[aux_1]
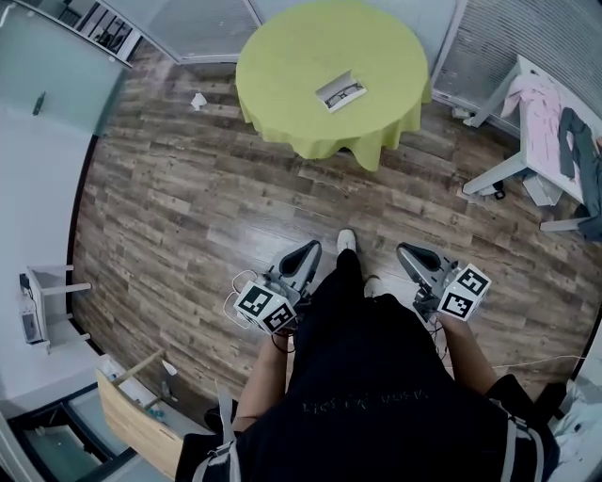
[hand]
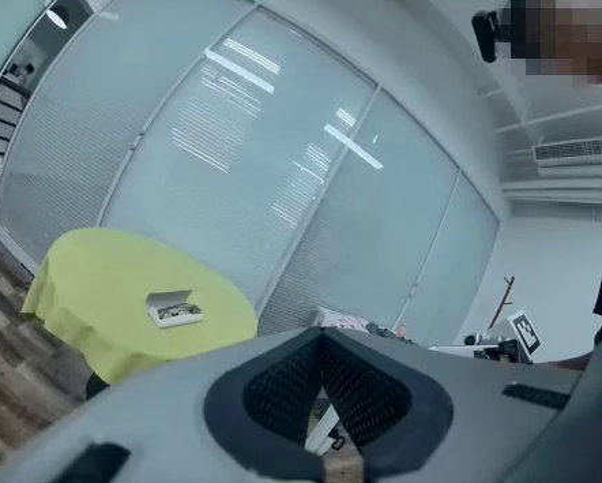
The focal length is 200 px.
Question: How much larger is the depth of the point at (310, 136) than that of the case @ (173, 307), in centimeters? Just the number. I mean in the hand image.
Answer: 64

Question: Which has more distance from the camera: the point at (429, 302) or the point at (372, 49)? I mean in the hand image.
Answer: point at (429, 302)

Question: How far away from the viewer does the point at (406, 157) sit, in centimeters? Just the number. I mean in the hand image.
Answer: 137

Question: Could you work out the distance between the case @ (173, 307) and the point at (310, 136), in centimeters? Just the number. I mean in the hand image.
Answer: 114

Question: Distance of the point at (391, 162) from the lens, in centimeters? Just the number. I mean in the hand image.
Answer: 134

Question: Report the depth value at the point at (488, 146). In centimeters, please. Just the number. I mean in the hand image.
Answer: 164

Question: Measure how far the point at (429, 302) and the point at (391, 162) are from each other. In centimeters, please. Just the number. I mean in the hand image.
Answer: 124

